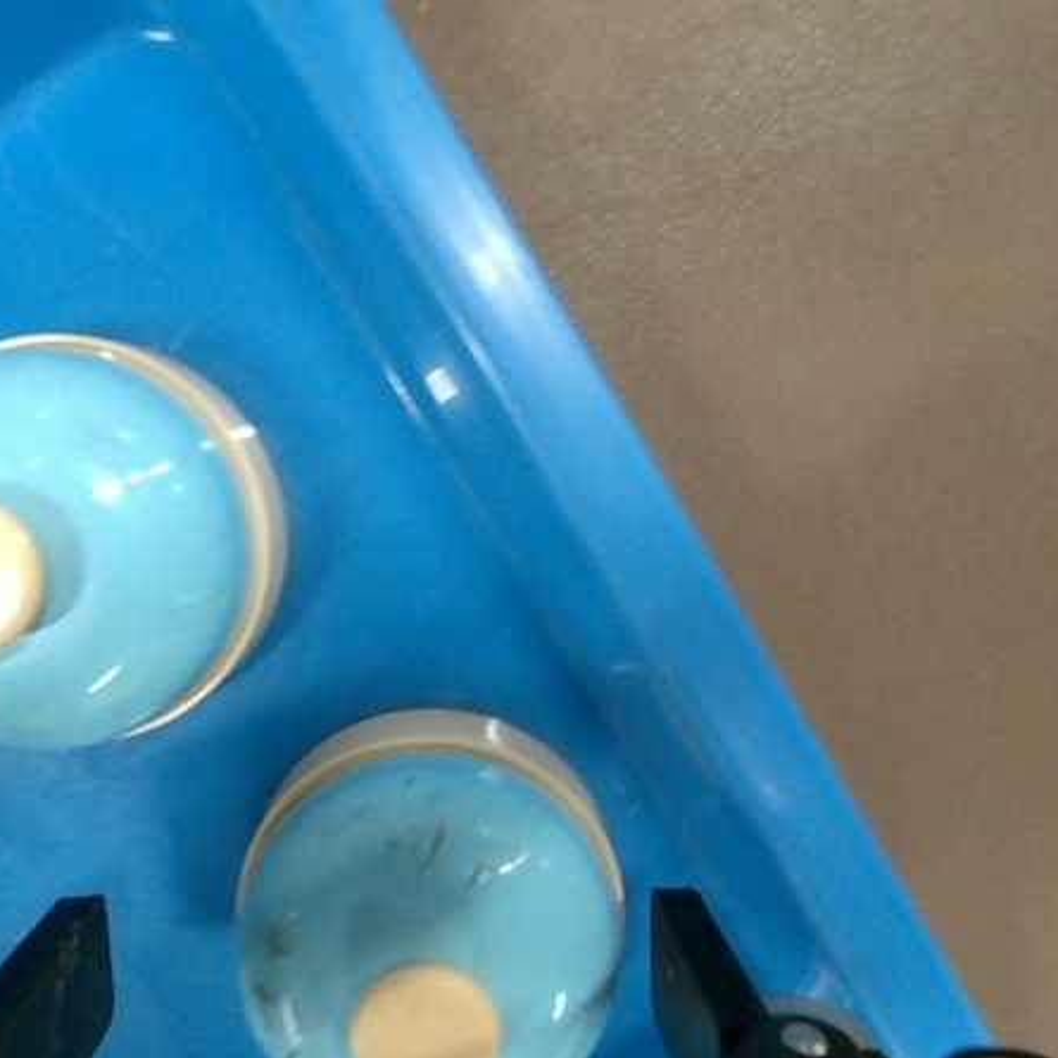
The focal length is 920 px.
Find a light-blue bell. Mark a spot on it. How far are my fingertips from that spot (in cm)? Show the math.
Where the fingertips would meet: at (379, 909), depth ≈ 16.4 cm
Light-blue bell: at (58, 536), depth ≈ 11.7 cm
Ahead = object depth - fingertip depth = 11.7 - 16.4 = -4.7 cm
Right of the fingertips ≈ -3.8 cm
Down from the fingertips ≈ -6.5 cm
Distance = √(ahead² + right² + down²) = √((-4.7)² + (-3.8)² + (-6.5)²) = 8.9 cm
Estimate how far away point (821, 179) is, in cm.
14.6
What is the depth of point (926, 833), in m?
0.162
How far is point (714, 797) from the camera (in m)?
0.137
